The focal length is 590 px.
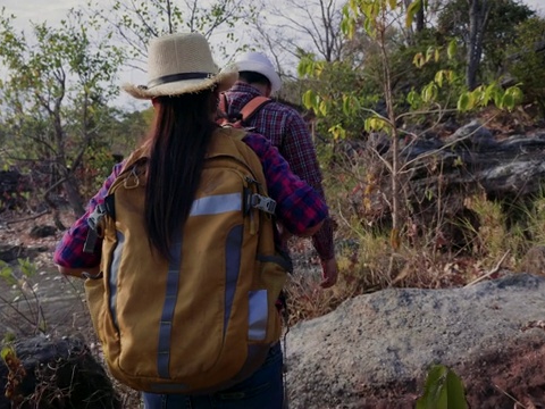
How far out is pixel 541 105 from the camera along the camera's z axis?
47.6ft

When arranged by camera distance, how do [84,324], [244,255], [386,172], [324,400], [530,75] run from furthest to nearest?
[530,75], [386,172], [84,324], [324,400], [244,255]

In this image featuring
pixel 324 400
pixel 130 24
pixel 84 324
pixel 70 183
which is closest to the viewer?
pixel 324 400

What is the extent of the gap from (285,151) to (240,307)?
3.72 ft

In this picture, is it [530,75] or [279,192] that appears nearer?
[279,192]

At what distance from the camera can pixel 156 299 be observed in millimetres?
1491

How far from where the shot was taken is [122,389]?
313 centimetres

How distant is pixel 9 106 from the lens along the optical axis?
8.67 m

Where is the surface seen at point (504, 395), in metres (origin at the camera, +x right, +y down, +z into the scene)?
(1.07, 0.88, 2.71)

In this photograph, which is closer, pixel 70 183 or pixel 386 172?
pixel 386 172

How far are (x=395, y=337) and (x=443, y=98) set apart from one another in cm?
975

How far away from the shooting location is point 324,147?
8.95 m

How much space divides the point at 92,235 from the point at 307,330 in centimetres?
221

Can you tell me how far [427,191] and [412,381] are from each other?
314 cm

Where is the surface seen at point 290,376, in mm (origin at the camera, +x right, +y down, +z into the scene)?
(94, 924, 3156)

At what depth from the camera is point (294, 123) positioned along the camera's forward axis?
2.47 m

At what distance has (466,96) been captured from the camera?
3971mm

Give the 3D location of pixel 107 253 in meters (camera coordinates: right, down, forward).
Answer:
(-0.45, 0.14, 1.61)

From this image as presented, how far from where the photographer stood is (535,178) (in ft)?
19.0

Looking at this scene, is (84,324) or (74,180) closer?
(84,324)

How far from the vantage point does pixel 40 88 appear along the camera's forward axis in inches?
349

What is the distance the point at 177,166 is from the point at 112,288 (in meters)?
0.37

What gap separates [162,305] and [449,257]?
12.1 feet
